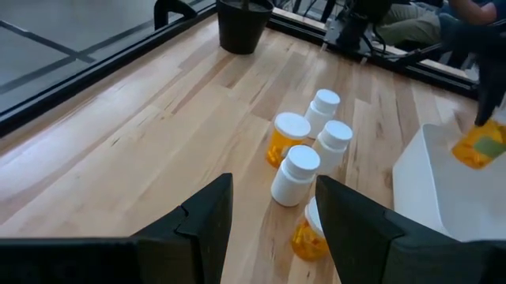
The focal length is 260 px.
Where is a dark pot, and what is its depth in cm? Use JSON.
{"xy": [241, 23], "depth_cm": 50.5}
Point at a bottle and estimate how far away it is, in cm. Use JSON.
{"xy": [294, 177], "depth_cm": 27.8}
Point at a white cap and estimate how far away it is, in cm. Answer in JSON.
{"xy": [292, 125], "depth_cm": 31.9}
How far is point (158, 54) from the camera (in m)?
0.496
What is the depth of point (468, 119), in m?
0.560
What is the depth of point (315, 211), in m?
0.233
